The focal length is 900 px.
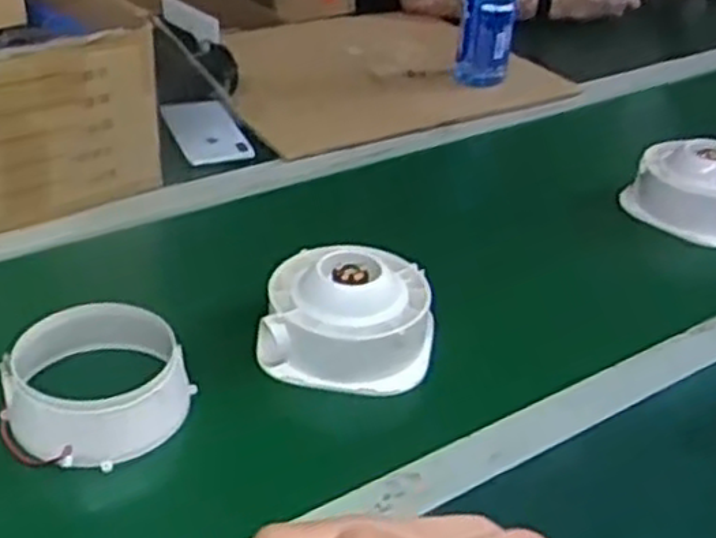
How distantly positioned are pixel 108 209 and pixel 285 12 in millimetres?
1655

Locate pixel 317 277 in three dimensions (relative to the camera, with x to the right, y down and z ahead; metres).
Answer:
(-0.032, 0.007, 0.710)

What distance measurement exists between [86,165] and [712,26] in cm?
124.1

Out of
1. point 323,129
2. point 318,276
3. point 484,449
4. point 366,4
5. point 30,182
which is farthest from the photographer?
point 366,4

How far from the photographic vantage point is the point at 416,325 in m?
0.700

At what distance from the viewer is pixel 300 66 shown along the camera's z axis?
1.193m

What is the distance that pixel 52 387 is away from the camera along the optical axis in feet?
2.025

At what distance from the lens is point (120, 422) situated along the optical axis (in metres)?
0.612

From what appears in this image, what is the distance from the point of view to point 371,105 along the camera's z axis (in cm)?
118.7

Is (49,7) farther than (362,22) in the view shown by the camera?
No

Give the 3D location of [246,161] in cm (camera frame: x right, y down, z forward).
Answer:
(-12.2, -11.6, 97.3)

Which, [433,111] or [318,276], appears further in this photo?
[433,111]

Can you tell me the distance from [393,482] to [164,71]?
0.719 metres

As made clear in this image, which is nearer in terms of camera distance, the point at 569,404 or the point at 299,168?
the point at 569,404

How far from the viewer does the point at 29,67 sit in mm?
776

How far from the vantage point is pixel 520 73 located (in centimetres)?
118.8

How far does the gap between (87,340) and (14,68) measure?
283 mm

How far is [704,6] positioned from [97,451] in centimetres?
140.7

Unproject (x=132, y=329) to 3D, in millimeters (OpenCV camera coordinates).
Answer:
(-162, 44, 644)

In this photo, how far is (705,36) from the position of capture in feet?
5.390

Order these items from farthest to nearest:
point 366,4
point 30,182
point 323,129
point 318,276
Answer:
point 366,4 > point 323,129 > point 30,182 > point 318,276

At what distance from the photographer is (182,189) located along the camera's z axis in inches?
35.97

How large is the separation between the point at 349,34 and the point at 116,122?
47.4 cm
